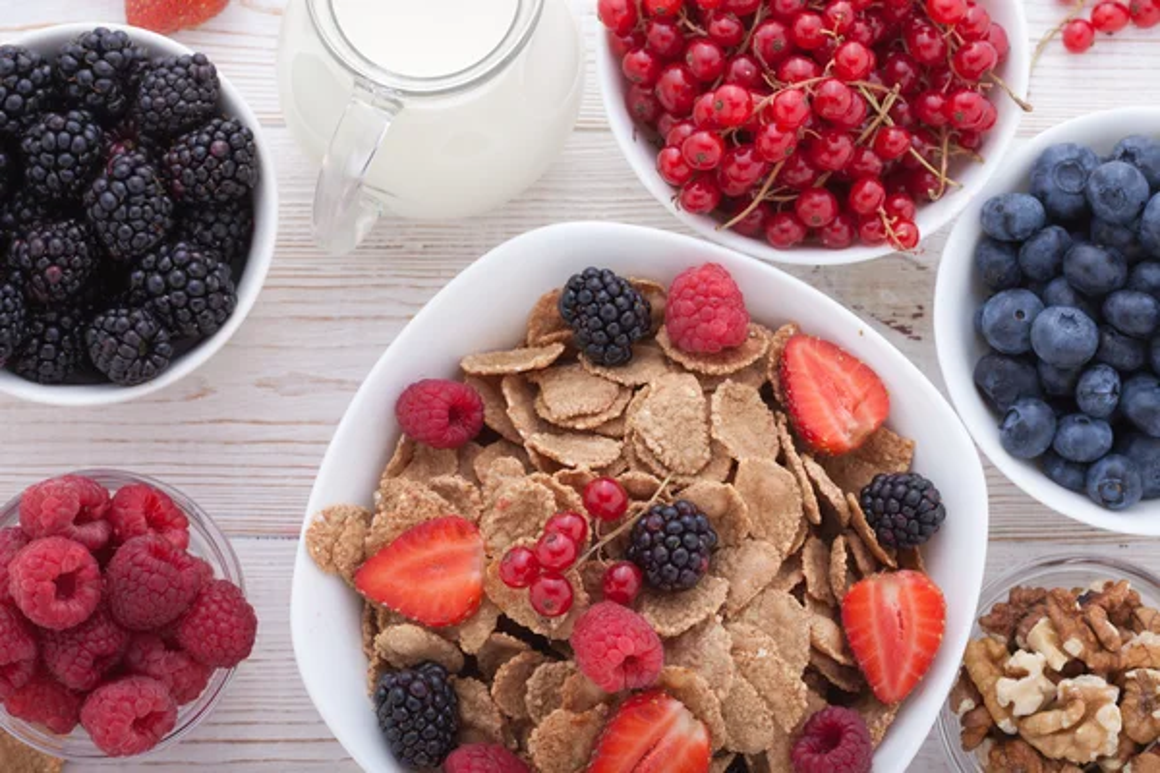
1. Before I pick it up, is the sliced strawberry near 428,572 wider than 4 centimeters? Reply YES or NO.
NO
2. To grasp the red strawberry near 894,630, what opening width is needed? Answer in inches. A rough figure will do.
1 inch
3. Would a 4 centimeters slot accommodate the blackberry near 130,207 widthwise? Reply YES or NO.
YES
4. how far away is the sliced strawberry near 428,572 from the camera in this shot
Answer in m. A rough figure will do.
0.53 meters
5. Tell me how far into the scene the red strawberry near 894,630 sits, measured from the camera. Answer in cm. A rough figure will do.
52 centimeters
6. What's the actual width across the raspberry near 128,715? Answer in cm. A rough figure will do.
2 centimeters
